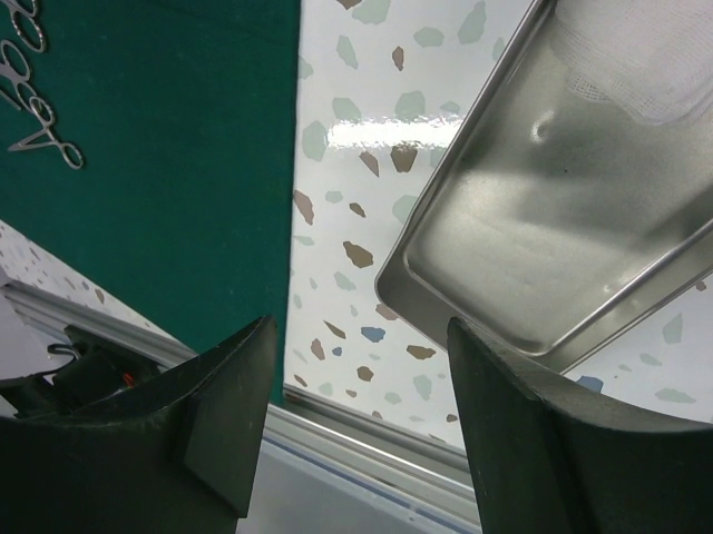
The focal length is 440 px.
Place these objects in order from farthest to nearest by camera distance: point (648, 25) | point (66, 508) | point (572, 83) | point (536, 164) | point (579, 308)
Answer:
1. point (579, 308)
2. point (536, 164)
3. point (572, 83)
4. point (648, 25)
5. point (66, 508)

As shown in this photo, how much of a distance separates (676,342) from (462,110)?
12.8 cm

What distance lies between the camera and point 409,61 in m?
0.172

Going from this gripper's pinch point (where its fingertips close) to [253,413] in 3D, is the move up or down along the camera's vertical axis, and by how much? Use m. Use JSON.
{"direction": "down", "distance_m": 0.020}

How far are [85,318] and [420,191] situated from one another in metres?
0.543

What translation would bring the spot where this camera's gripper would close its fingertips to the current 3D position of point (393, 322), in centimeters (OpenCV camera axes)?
(1.8, 1.0, 10.9)

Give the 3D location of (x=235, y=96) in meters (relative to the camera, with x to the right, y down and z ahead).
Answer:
(-0.067, -0.092, 0.225)

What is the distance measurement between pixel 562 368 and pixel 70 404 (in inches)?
21.08

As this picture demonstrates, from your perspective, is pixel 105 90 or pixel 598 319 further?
pixel 105 90

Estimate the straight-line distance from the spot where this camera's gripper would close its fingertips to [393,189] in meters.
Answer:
0.084

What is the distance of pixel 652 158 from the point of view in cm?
14.6

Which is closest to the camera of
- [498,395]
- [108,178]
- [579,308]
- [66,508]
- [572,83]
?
[66,508]

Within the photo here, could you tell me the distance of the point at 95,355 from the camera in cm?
54.1

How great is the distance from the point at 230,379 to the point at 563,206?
0.456 ft

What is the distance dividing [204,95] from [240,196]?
60 mm

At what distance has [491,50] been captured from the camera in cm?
15.5

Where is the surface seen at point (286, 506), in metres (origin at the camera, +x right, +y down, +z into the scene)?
(-0.096, 0.284, 0.530)

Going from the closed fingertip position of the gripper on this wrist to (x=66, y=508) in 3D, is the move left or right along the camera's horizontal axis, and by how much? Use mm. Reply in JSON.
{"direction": "left", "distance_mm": 33}

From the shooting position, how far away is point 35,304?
649 millimetres

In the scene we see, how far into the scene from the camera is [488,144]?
0.173 metres

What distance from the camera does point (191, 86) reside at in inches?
9.38

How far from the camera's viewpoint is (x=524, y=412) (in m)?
0.079

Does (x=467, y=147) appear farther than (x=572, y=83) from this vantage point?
Yes

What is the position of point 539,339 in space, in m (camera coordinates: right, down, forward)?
(0.084, 0.032, 0.211)

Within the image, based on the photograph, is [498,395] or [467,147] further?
[467,147]

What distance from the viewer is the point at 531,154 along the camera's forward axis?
0.166m

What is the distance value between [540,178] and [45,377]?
0.603 meters
